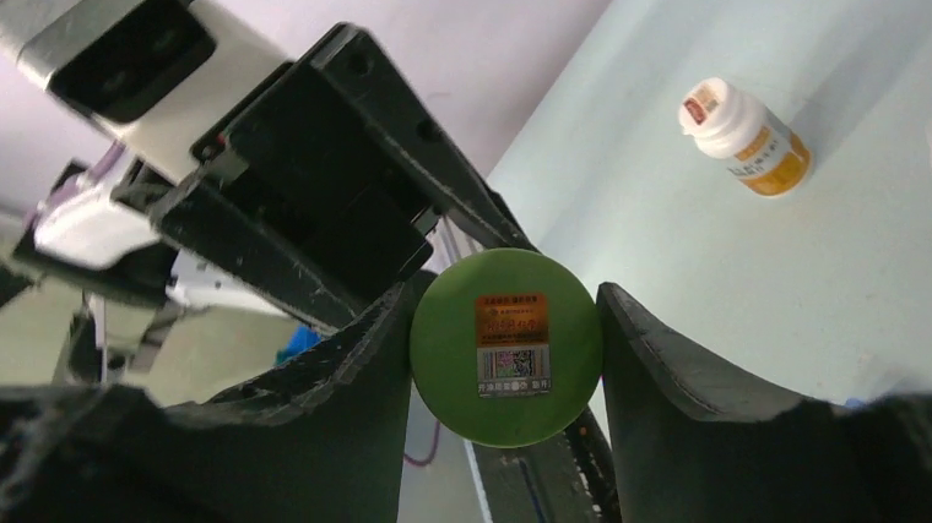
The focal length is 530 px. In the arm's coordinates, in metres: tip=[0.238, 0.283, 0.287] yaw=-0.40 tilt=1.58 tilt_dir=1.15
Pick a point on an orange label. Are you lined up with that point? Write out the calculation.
Orange label: pixel (509, 314)
Spot straight below the gripper: (891, 472)
Gap right in the picture ~ 0.010 m (measured in the arm's xy plane; from this camera angle, the point appears left of the landing spot)
Gap up in the picture ~ -0.015 m (measured in the arm's xy plane; from this camera angle, the point appears above the landing spot)
Picture right, in the arm's axes = (cos(yaw), sin(yaw)) = (cos(-0.40), sin(-0.40)) = (0.921, -0.389)
Picture up, in the arm's axes = (-sin(yaw), cos(yaw)) = (0.389, 0.921)
Move = gap right * picture right + gap up * picture up = 0.010 * (0.921, -0.389) + (-0.015) * (0.389, 0.921) = (0.003, -0.018) m
Target = tip + move = (0.238, 0.283) + (0.003, -0.018) = (0.241, 0.265) m
Distance to move = sqrt(0.003**2 + (-0.018)**2) = 0.018 m
Lined up (within 0.02 m)? 0.018 < 0.02, so yes
